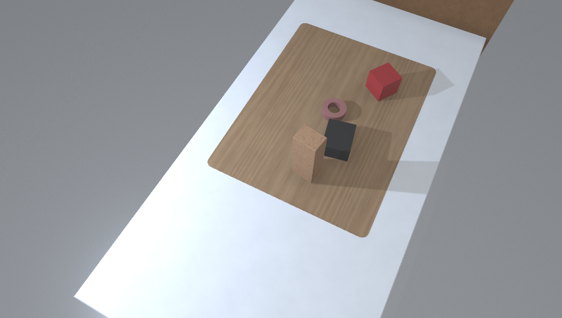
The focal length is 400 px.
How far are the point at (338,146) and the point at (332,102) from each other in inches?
5.6 in.
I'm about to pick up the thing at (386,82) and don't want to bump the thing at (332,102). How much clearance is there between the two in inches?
3.4 in.
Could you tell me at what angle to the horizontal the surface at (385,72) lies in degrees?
0°.
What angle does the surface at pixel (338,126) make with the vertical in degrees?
90°.
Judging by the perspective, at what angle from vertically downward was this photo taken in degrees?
29°.
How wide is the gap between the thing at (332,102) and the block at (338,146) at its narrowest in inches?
0.8 in.
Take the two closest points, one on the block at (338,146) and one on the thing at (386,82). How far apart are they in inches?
4.7 in.
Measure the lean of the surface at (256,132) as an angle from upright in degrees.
90°.
